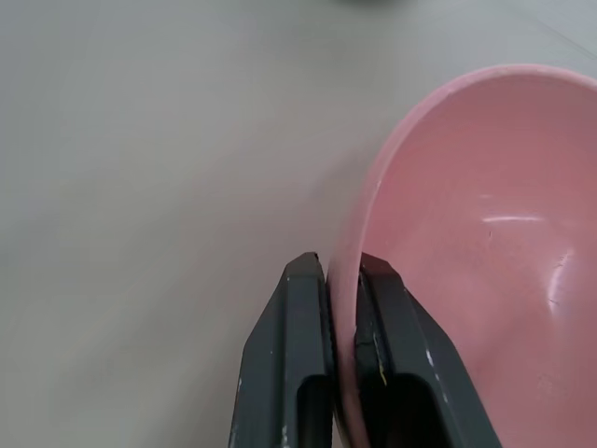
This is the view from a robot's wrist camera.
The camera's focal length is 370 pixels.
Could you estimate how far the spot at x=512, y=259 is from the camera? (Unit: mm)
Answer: Roughly 131 millimeters.
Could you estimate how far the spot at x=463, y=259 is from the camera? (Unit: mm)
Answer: Roughly 127 millimeters.
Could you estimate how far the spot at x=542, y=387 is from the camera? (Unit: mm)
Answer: Roughly 125 millimeters.
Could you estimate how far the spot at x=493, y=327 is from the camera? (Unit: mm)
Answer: Roughly 126 millimeters.
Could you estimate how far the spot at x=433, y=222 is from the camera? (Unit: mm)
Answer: Roughly 122 millimeters.
